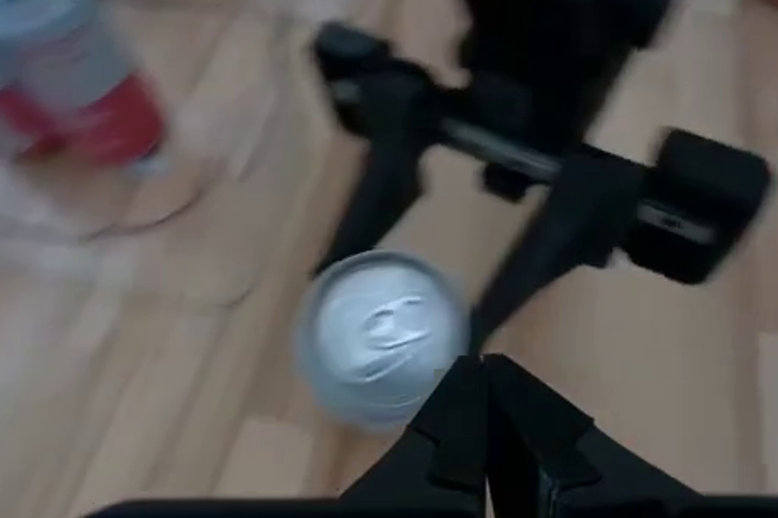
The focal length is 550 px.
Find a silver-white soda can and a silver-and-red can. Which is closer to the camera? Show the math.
Silver-white soda can: pixel (383, 315), depth ≈ 18.3 cm
Silver-and-red can: pixel (38, 17), depth ≈ 26.9 cm
Comparison: 18.3 < 26.9
Closer to the camera: silver-white soda can
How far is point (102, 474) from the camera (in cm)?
28.4
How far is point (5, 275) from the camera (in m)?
0.34
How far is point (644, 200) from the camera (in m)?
0.19
